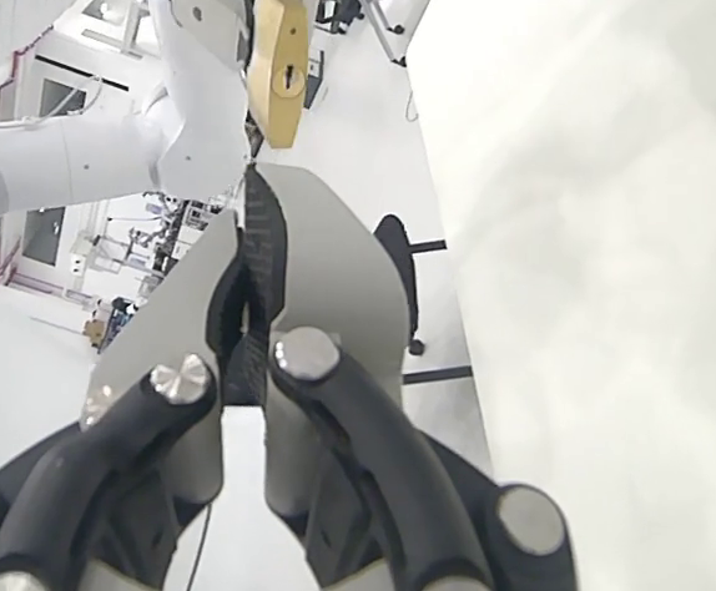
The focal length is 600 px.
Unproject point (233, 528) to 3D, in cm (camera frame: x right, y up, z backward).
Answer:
(-7.8, -14.8, -39.0)

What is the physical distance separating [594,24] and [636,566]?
0.361 m

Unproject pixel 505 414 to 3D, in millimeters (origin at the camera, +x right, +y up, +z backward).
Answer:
(100, -80, -444)

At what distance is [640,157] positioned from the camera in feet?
1.243

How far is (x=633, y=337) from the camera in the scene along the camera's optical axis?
0.352m

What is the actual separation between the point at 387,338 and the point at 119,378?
1.59 inches

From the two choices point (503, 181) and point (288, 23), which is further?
point (503, 181)

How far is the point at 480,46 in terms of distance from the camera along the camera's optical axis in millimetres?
647

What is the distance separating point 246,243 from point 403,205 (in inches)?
107.40

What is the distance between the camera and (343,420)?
0.080 metres

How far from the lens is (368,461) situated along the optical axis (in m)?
0.077

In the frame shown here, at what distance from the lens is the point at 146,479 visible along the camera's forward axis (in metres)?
0.074

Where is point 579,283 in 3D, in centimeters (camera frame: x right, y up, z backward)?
(13.8, 0.8, -40.7)

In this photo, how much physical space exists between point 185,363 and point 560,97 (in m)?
0.463

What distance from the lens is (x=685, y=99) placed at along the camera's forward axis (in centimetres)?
35.5

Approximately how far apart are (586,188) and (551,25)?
0.602 feet

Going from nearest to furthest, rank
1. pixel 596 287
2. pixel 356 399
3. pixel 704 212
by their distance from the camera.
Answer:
1. pixel 356 399
2. pixel 704 212
3. pixel 596 287

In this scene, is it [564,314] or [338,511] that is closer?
[338,511]

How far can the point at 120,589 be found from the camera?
6.3 cm

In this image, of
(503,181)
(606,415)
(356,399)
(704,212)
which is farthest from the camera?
(503,181)

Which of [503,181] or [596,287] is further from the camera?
[503,181]

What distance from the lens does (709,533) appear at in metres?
0.284

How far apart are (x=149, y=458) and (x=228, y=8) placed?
167mm
